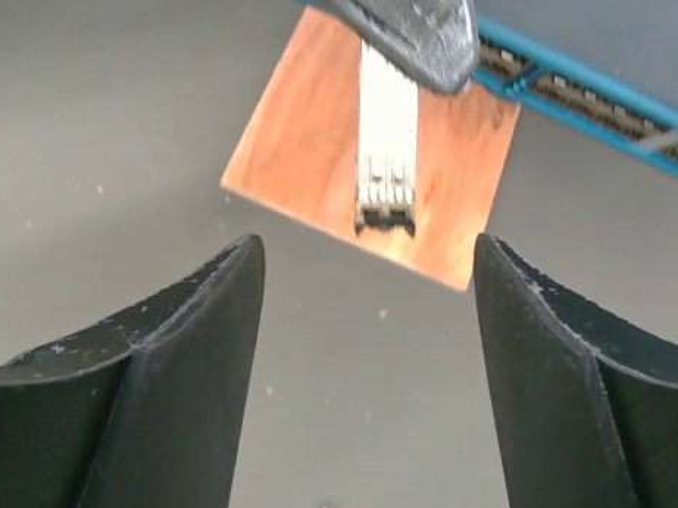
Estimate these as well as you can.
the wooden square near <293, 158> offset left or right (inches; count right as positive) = -3
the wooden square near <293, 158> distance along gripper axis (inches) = 9
